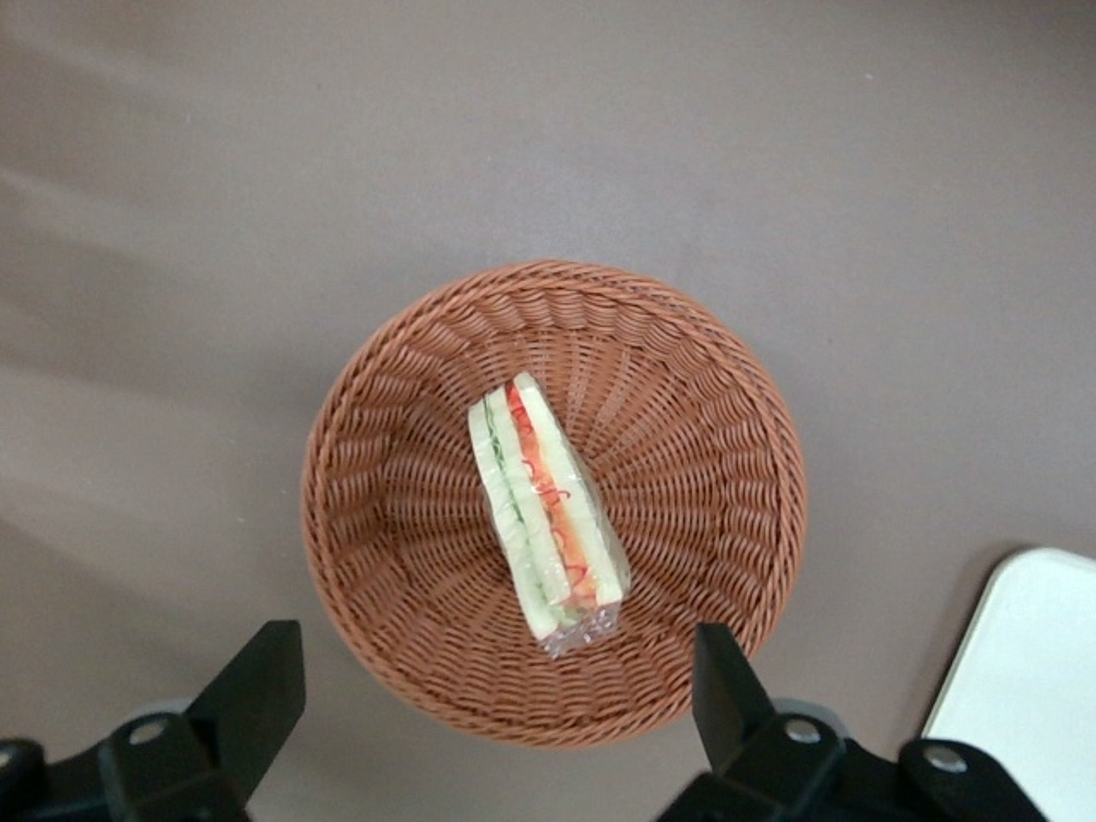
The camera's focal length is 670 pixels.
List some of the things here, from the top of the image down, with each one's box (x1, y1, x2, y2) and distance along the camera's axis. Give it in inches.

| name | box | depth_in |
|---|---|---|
| brown wicker basket | [303, 260, 805, 747] | 16.5 |
| wrapped sandwich | [468, 373, 630, 656] | 12.7 |
| white tray | [925, 548, 1096, 822] | 18.0 |

